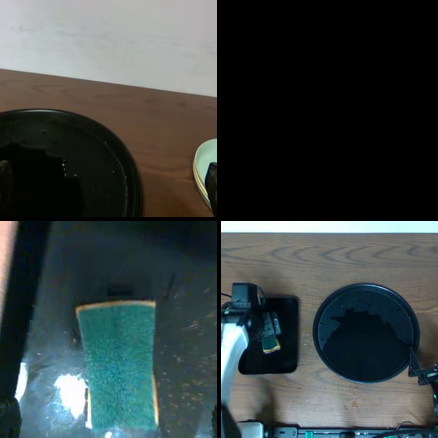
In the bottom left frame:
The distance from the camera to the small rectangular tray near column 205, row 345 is 0.18m.
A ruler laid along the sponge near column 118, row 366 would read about 0.09m.
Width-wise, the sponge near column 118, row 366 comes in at 0.05m.
